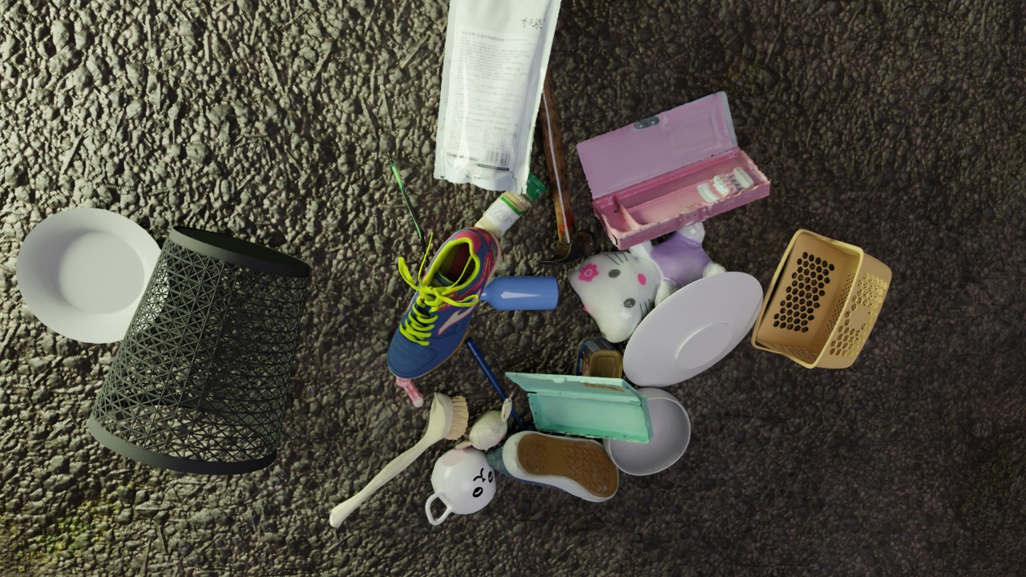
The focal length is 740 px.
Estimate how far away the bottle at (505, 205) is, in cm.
99.7
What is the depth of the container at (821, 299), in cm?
107.8
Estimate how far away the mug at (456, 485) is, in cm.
104.9
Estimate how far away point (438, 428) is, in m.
1.025
